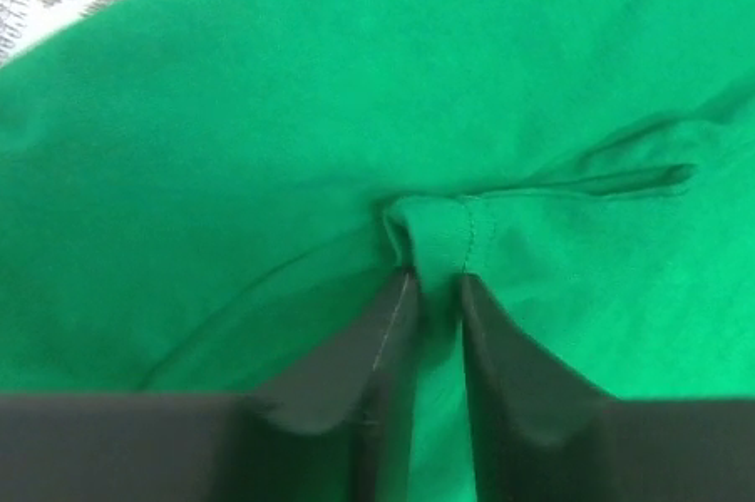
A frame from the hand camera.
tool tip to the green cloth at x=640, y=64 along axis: 5.5 centimeters
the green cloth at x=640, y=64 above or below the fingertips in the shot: above
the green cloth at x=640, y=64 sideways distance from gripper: 5.2 centimeters right
